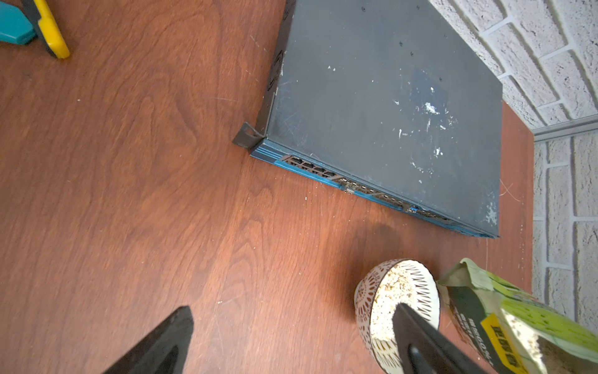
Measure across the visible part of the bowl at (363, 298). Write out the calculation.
Actual size ≈ 11.1 cm
Edges: (366, 347), (426, 268)
Size in pixels = sqrt((426 - 366)^2 + (347 - 268)^2) = 99 px
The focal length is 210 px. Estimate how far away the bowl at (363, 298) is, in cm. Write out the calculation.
Depth = focal length * actual size / size in pixels = 210 * 11.1 / 99 = 23.5 cm
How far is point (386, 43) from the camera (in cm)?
25.9
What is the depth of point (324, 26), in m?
0.215
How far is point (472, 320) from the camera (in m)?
0.264
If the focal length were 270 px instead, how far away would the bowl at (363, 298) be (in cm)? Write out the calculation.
Depth = focal length * actual size / size in pixels = 270 * 11.1 / 99 = 30.3 cm
